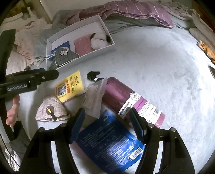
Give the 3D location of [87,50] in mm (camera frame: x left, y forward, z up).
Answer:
(64, 256, 131)

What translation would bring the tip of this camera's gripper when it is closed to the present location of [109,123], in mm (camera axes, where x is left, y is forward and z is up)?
(-4, 17, -30)

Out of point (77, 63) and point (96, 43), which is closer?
point (96, 43)

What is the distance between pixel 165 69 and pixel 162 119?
15.7 centimetres

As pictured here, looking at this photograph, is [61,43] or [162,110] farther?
[61,43]

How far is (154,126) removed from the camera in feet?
0.229

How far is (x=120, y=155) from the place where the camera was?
0.117 m

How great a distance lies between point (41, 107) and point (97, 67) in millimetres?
205

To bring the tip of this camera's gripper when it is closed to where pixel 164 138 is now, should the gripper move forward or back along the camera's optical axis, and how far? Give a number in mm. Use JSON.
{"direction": "back", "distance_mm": 72}

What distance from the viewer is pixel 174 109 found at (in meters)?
0.136

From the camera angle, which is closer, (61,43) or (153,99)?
(153,99)

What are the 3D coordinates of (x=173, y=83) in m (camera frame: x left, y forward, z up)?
(-0.174, 0.162, 0.012)

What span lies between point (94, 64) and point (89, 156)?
0.814 feet

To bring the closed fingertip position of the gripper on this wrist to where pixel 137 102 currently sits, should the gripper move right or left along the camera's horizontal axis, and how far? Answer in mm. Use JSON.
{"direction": "right", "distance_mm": 49}

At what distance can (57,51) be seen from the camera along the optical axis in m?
0.237

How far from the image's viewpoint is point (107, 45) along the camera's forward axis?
0.825 feet

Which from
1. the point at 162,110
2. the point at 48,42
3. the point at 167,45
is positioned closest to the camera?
the point at 162,110

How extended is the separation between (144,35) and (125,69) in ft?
0.760

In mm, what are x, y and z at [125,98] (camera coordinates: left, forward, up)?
(-32, 133, -17)

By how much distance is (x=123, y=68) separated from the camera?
0.218 metres

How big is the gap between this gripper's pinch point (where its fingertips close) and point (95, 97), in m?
0.038

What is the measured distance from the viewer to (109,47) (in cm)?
24.1

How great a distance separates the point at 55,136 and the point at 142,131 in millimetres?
83

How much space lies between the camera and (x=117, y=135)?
13.5 centimetres

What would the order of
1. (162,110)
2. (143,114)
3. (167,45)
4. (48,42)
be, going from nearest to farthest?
(143,114) → (162,110) → (167,45) → (48,42)

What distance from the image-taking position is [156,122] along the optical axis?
0.335 ft

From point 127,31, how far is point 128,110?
36.5 cm
